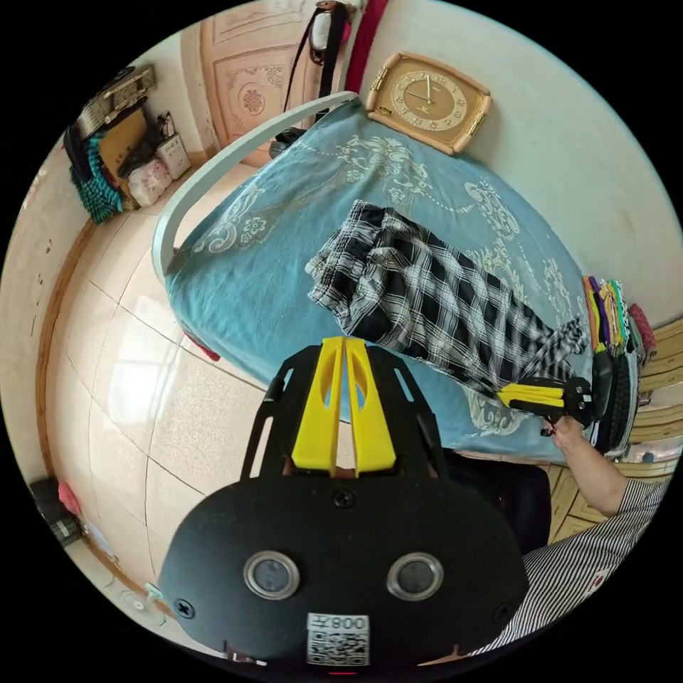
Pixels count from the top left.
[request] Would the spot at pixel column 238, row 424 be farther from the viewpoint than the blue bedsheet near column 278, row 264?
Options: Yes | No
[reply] Yes
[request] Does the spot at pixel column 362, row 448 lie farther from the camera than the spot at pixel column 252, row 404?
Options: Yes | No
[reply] No
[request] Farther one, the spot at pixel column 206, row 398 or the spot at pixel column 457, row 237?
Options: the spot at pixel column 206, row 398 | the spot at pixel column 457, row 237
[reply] the spot at pixel column 206, row 398
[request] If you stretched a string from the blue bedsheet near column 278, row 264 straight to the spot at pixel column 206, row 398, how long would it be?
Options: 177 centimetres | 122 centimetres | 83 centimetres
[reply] 83 centimetres
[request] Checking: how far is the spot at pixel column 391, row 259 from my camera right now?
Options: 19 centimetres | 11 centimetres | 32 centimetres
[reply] 32 centimetres
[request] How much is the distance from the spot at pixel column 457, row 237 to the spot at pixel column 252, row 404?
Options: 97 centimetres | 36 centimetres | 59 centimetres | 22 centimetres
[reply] 97 centimetres
